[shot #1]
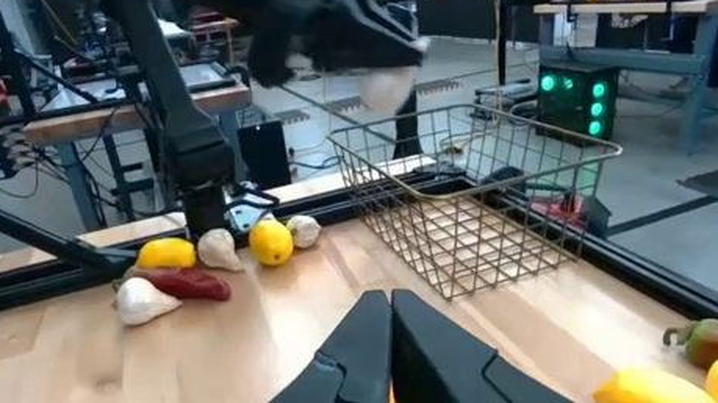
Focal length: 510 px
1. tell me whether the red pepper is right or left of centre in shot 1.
left
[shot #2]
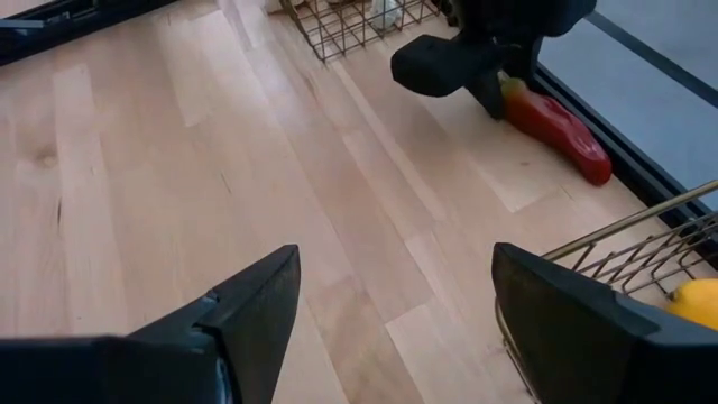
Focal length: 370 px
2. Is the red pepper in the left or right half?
right
